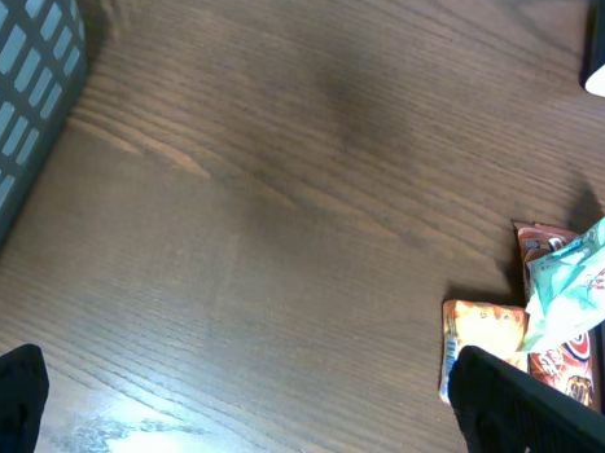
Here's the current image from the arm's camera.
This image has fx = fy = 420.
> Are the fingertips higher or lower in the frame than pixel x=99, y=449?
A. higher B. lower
A.
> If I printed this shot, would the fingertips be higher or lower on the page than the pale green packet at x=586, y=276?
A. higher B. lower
B.
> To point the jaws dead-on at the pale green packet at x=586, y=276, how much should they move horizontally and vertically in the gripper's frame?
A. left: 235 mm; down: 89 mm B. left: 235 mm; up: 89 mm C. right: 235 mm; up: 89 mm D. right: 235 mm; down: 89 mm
D.
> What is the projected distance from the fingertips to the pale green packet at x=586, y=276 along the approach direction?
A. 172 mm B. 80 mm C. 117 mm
A.
